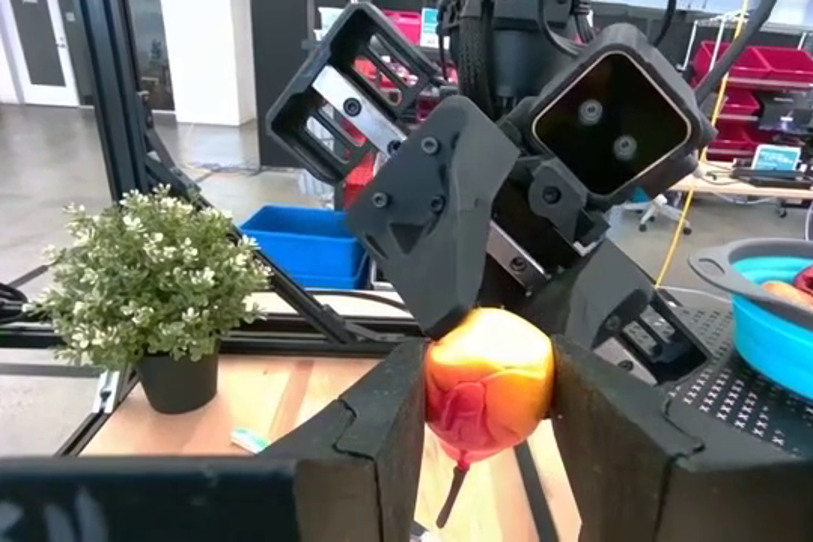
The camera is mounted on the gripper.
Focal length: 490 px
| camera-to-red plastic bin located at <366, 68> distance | 17.6 cm |
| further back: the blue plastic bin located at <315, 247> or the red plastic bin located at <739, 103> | the red plastic bin |
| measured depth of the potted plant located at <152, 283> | 40.6 cm |
